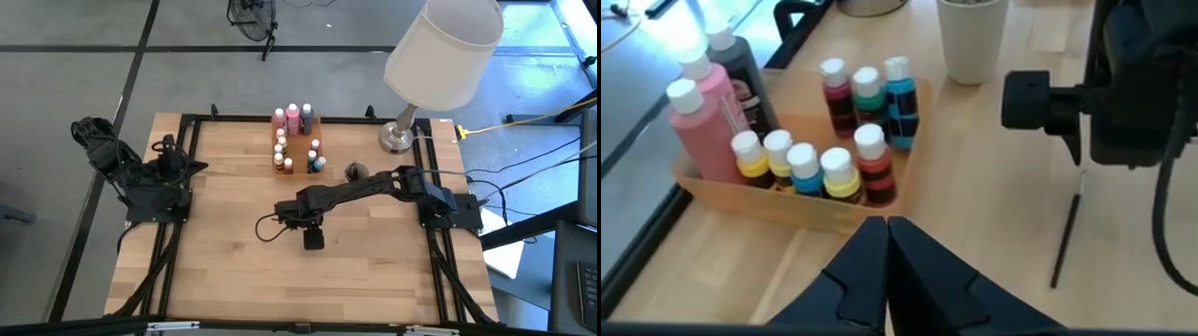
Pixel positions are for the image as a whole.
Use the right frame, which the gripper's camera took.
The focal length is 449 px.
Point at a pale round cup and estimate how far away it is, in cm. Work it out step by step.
Pixel: (973, 24)
Opposite edges: (939, 26), (1003, 26)
Apparent size = 1003 - 939 = 64 px
Actual size: about 7.2 cm
Depth = focal length * actual size / apparent size = 449 * 7.2 / 64 = 50.5 cm
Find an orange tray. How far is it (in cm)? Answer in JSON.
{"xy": [789, 201], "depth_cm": 42.9}
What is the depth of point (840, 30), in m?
0.727
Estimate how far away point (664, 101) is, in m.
2.144
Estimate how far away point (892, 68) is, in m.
0.483
